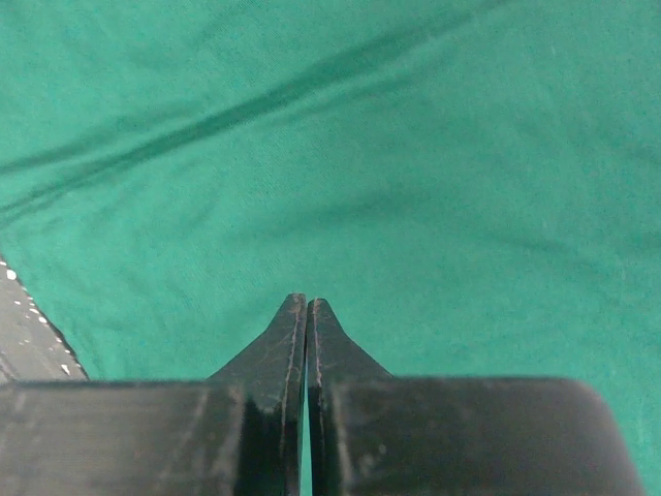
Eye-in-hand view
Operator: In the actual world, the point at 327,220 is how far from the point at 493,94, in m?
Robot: About 0.097 metres
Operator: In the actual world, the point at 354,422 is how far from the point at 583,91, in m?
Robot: About 0.223 metres
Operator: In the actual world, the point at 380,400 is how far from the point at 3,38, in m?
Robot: About 0.254 metres
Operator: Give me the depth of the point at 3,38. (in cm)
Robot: About 20.2 centimetres
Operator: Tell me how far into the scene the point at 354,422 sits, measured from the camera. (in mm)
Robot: About 34 millimetres
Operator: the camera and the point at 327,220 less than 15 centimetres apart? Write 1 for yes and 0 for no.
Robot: 0
